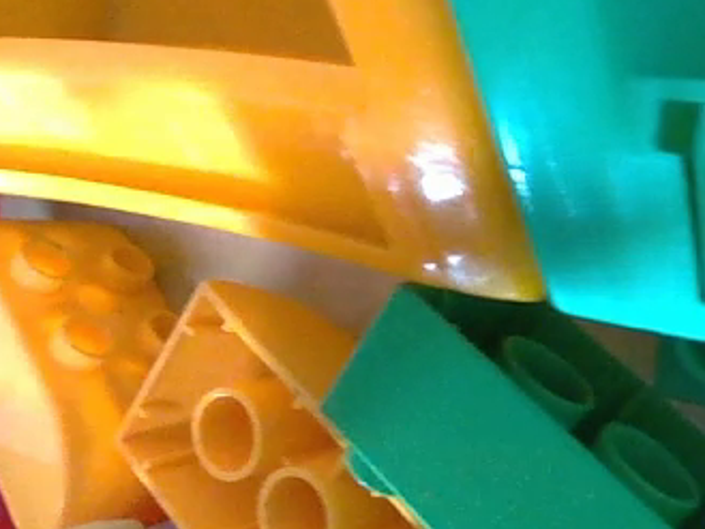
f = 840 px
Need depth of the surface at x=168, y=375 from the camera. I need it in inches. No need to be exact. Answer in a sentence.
The estimated depth of the surface at x=168, y=375 from the camera is 5 in.

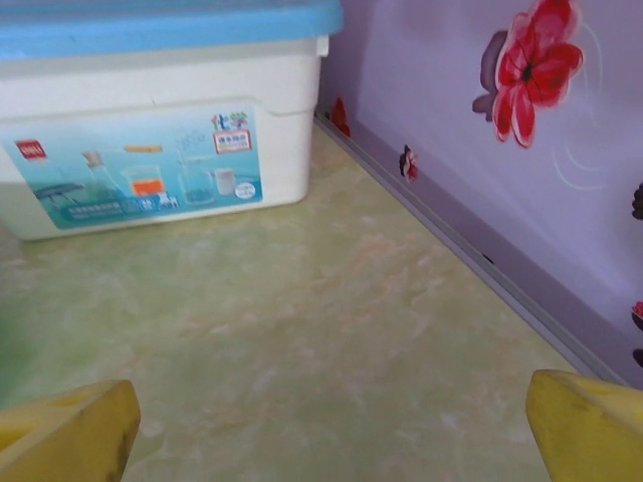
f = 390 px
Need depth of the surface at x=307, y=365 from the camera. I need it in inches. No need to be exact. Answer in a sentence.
The estimated depth of the surface at x=307, y=365 from the camera is 11 in.

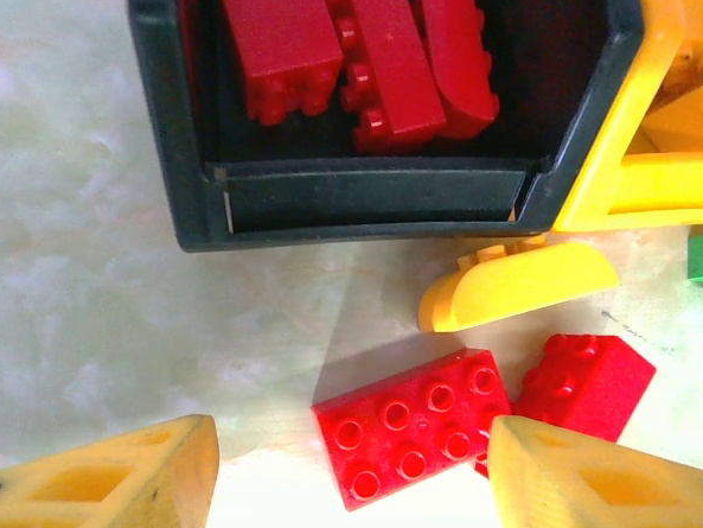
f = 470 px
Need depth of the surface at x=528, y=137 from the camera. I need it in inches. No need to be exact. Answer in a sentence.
The estimated depth of the surface at x=528, y=137 from the camera is 6 in.

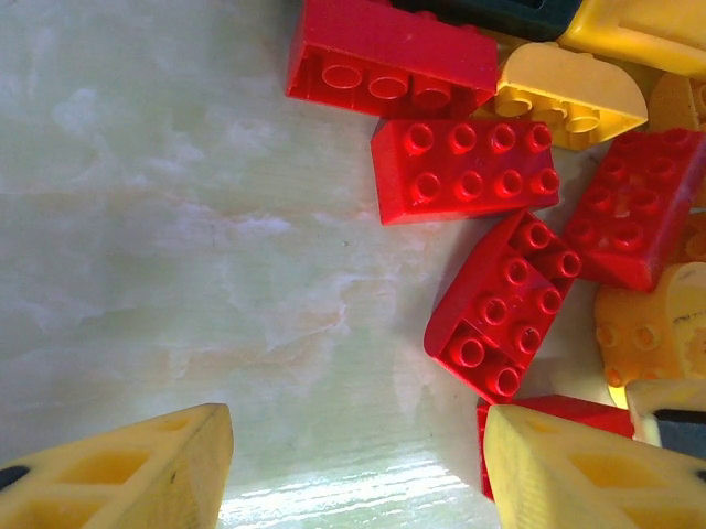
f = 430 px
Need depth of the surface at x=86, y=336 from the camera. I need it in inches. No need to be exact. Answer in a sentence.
The estimated depth of the surface at x=86, y=336 from the camera is 5 in.

